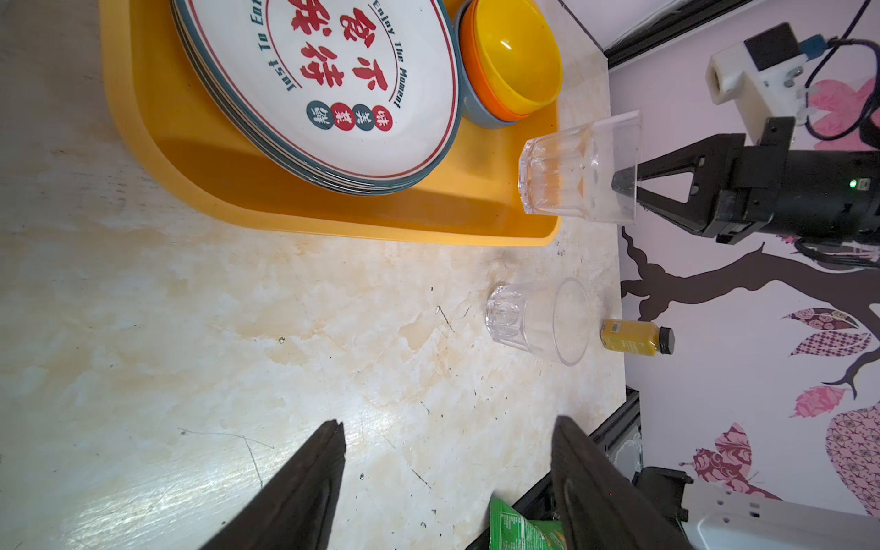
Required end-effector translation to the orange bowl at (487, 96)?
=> Right: 4.5 cm / up: 8.8 cm / forward: 26.2 cm
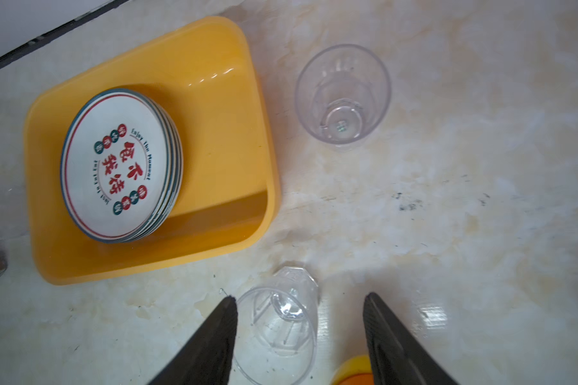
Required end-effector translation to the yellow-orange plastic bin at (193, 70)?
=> Left: 14.5 cm / up: 8.3 cm / forward: 27.8 cm
